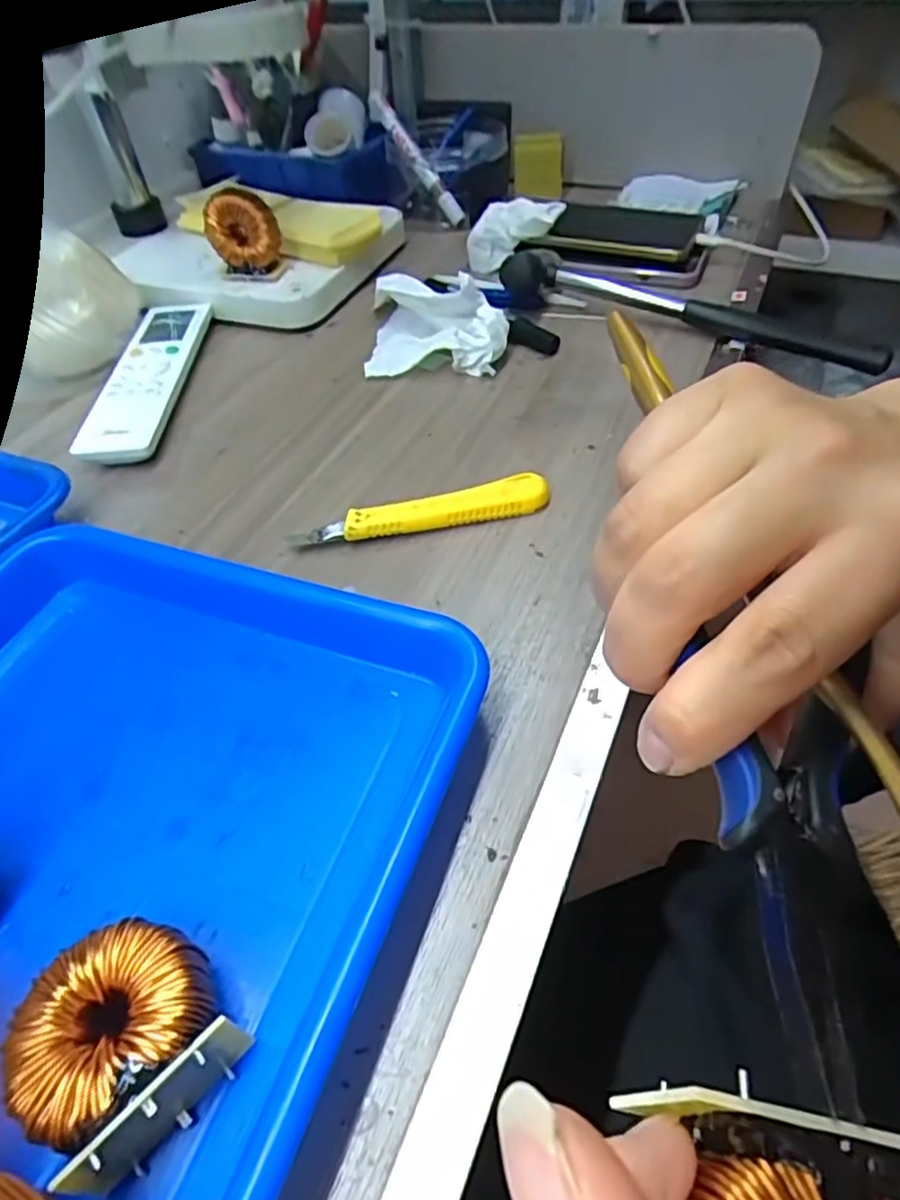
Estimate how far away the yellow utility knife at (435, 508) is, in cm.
35.2
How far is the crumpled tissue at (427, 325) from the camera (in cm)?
47.1
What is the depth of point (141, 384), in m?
0.454
